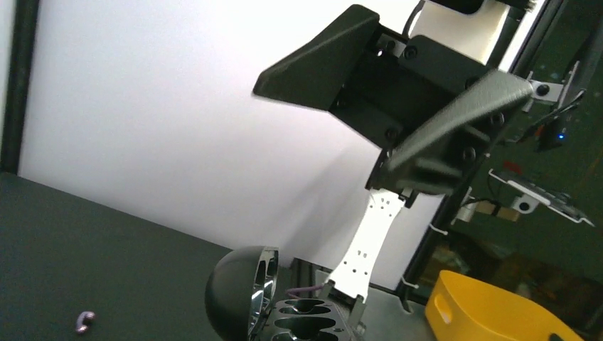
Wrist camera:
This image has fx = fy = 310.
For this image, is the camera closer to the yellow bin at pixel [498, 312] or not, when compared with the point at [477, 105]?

No

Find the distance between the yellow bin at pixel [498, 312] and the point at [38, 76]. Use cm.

125.0 centimeters

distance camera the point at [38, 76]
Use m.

0.700 meters

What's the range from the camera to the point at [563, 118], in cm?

50.8 centimeters

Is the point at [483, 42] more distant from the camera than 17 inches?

No

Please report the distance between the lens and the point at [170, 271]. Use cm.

59.4 centimeters

